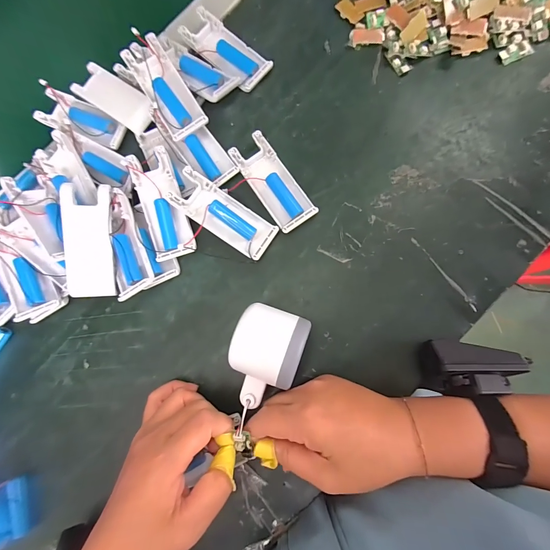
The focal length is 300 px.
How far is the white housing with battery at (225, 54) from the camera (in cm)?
31.7
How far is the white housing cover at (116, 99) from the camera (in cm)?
31.9
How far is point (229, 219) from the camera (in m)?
0.277
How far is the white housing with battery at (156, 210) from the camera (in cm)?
29.0
